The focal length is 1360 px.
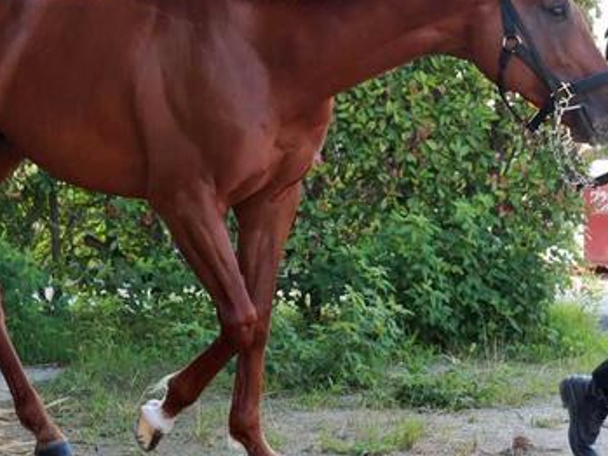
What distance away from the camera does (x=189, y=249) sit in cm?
468

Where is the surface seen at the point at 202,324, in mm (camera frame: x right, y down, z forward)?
(-545, 520, 7387)

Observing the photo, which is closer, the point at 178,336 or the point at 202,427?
the point at 202,427

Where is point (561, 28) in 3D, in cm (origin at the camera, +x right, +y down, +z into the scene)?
(83, -64, 438)

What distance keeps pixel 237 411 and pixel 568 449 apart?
1445 millimetres

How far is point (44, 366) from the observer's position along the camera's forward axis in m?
7.31

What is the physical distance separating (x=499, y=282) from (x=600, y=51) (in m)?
3.43

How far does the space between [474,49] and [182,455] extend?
1904 mm

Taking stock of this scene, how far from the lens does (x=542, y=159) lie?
7780mm

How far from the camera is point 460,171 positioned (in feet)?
25.4

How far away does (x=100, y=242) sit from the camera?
25.1 ft

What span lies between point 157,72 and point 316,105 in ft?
1.90

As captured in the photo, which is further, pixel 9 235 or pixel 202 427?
pixel 9 235

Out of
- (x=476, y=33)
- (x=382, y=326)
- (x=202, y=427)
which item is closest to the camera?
(x=476, y=33)

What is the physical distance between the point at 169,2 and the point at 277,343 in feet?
8.42

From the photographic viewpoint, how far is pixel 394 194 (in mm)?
7650

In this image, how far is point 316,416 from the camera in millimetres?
6082

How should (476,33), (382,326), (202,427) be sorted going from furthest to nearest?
(382,326) → (202,427) → (476,33)

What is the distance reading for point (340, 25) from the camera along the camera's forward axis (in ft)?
15.1

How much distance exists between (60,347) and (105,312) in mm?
340

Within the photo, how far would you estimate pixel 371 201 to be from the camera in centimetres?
770

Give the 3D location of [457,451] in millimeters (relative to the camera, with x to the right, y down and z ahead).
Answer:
(594, 866, 5335)

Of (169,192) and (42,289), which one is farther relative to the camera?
(42,289)
